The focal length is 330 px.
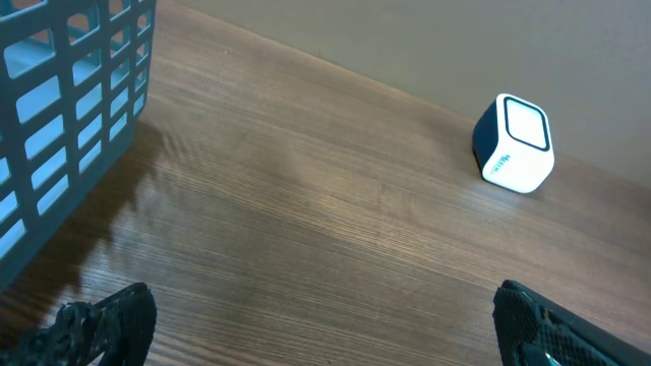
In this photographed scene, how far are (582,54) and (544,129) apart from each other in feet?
0.541

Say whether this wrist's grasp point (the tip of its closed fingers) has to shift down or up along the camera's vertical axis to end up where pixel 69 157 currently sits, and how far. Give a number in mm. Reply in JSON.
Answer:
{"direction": "up", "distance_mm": 49}

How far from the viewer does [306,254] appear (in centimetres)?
28.1

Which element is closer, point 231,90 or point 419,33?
point 231,90

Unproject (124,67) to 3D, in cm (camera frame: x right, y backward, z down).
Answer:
(-13.7, -22.1, -7.9)

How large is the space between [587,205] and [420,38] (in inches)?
14.87

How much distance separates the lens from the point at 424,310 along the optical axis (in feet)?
0.920

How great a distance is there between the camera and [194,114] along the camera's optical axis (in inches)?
14.30

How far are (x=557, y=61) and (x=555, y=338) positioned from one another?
2.013ft

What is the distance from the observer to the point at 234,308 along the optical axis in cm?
23.0

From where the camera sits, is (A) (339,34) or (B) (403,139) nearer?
(B) (403,139)

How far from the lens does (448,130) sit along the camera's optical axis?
54.4 cm

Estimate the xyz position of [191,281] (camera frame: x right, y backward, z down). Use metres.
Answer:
(-0.096, -0.233, 0.069)

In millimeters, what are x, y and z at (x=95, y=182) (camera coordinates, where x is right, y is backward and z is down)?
(-180, -254, -1)

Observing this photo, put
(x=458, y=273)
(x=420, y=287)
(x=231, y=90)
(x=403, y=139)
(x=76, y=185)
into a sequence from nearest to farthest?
(x=76, y=185) < (x=420, y=287) < (x=458, y=273) < (x=231, y=90) < (x=403, y=139)

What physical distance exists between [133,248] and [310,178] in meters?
0.176

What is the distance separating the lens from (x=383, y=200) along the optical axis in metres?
0.365

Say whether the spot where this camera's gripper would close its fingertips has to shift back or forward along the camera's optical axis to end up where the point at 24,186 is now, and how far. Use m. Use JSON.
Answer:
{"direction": "forward", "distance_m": 0.066}

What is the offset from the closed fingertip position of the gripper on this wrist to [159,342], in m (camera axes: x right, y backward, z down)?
(-0.102, -0.106, 0.064)

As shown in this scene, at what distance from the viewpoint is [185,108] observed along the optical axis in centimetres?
36.5

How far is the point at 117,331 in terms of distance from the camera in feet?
0.253

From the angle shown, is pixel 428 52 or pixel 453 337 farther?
pixel 428 52

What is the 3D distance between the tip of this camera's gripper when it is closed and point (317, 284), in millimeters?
176

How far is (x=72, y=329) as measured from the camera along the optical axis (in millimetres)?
67

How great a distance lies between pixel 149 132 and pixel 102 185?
0.254 feet

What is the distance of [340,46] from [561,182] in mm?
440

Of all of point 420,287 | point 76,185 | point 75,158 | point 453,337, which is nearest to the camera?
point 75,158
